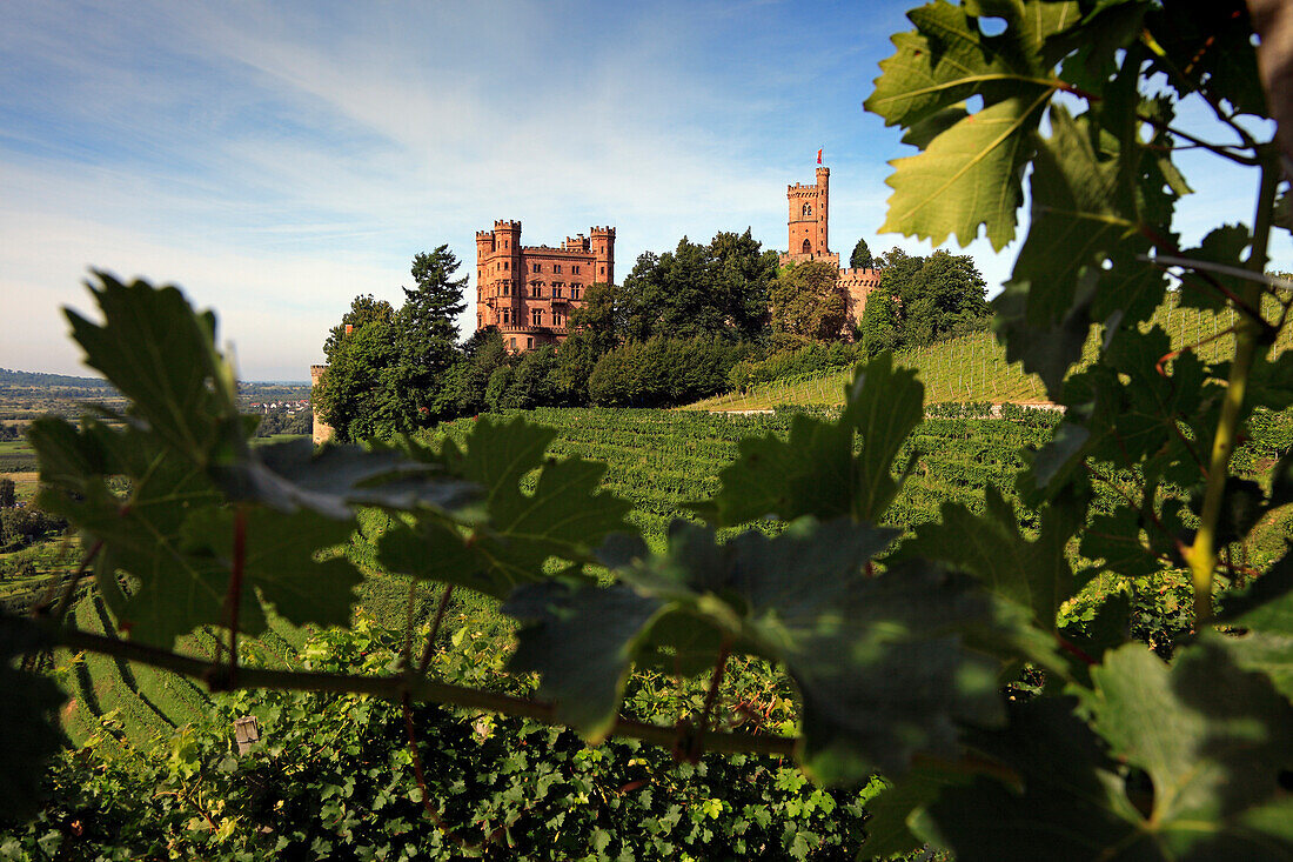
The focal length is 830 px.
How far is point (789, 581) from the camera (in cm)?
31.8
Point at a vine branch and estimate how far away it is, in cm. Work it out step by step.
Pixel: (382, 690)
Opposite edges: (13, 619), (789, 748)
Span in the image = √((789 - 13)² + (748 - 619)²) = 787 px
True span ≈ 30.2 cm
Distance = focal length × true span / span in the image = 830 × 30.2 / 787 = 31.9 cm
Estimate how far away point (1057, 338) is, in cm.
33.2
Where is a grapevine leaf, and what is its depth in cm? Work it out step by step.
Pixel: (798, 622)
Opposite edges: (511, 600), (996, 666)
Span in the image = √((996 - 511)² + (666 - 600)²) = 489 px
True span ≈ 18.5 cm
Distance = focal length × true span / span in the image = 830 × 18.5 / 489 = 31.4 cm
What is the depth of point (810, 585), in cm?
31.8
